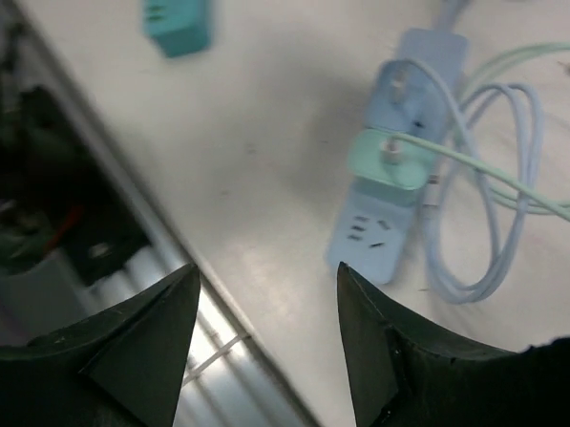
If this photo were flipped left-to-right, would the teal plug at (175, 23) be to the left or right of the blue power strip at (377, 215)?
right

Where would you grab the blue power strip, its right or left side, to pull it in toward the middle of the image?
left

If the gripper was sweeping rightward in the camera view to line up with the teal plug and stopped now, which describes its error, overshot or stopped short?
overshot

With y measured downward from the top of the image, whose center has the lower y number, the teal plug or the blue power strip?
the teal plug

